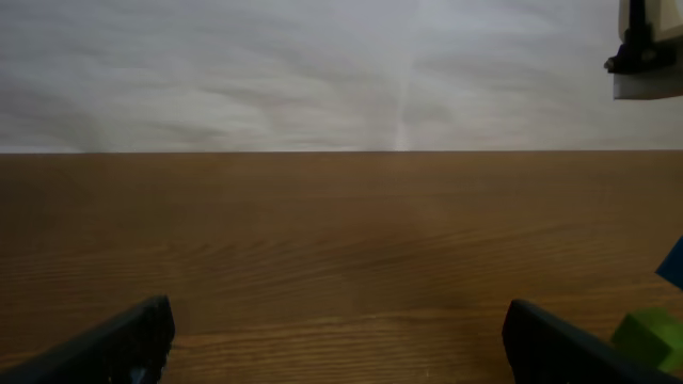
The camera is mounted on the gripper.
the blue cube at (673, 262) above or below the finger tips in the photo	above
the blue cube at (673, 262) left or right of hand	right
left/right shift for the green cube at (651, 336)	8 inches right
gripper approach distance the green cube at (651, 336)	4 inches
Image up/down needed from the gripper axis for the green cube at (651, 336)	down
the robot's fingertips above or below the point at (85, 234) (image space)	below
